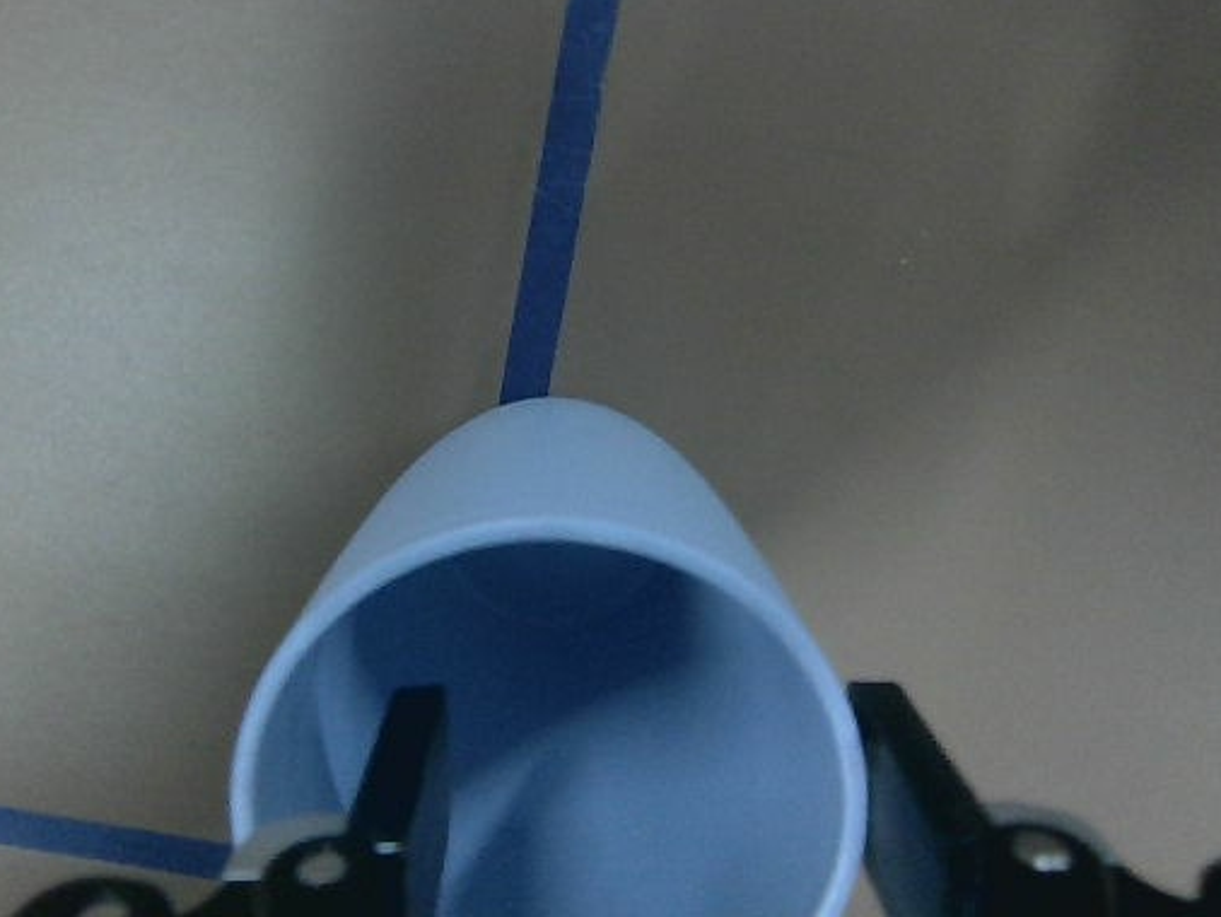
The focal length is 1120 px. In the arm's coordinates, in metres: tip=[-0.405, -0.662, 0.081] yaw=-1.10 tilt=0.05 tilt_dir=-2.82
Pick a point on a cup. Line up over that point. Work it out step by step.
Cup: at (655, 749)
Going straight down, the gripper lands at: (620, 555)
Gap right in the image ≈ 0.005 m
Gap up in the image ≈ -0.019 m
Image right, in the arm's axes = (cos(yaw), sin(yaw)) = (cos(-1.10), sin(-1.10)) = (0.454, -0.891)
Image up, in the arm's axes = (-sin(yaw), cos(yaw)) = (0.891, 0.454)
Move = gap right × image right + gap up × image up = 0.005 × (0.454, -0.891) + (-0.019) × (0.891, 0.454) = (-0.015, -0.013) m
New position = tip + move = (-0.405, -0.662) + (-0.015, -0.013) = (-0.420, -0.675) m
Distance to move = √((-0.015)² + (-0.013)²) = 0.01985 m
Lined up before the move (within 0.02 m)? 0.01985 < 0.02, so yes
